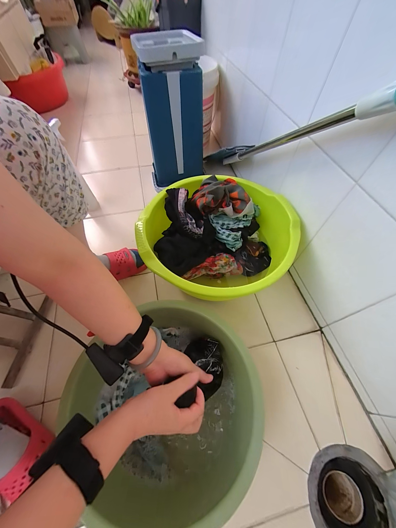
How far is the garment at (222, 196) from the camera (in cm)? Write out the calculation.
Opposite edges: (190, 201), (253, 206)
True size ~ 18.6 cm
Size in the image = sqrt((253 - 190)**2 + (206 - 201)**2) = 63 px
Focal length ~ 200 px
Distance from the camera = focal length * true size / size in the image = 200 * 18.6 / 63 = 59.0 cm
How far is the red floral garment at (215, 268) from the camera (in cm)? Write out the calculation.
Opposite edges: (182, 277), (242, 267)
True size ~ 18.0 cm
Size in the image = sqrt((242 - 182)**2 + (277 - 267)**2) = 61 px
Distance from the camera = focal length * true size / size in the image = 200 * 18.0 / 61 = 59.0 cm
